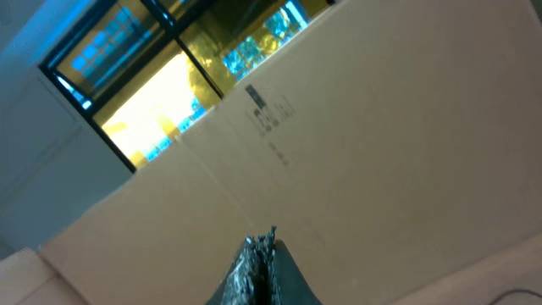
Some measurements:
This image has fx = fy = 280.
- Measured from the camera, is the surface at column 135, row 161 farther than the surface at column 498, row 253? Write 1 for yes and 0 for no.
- 1
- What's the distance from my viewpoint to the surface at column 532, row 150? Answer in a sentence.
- From the lens, the surface at column 532, row 150 is about 64.5 centimeters away.
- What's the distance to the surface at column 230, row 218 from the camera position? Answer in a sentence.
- The z-distance from the camera to the surface at column 230, row 218 is 79.6 centimeters.
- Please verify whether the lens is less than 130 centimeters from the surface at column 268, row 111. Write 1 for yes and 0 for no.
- 1
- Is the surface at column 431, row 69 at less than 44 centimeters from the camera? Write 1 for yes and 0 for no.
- 0
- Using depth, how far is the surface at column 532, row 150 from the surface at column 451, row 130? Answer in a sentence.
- The distance from the surface at column 532, row 150 to the surface at column 451, row 130 is 18.9 centimeters.
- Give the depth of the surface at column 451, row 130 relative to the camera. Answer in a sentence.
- Looking through the camera, the surface at column 451, row 130 is about 65.7 centimeters away.
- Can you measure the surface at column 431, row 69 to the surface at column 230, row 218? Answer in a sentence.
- The surface at column 431, row 69 and the surface at column 230, row 218 are 64.0 centimeters apart.
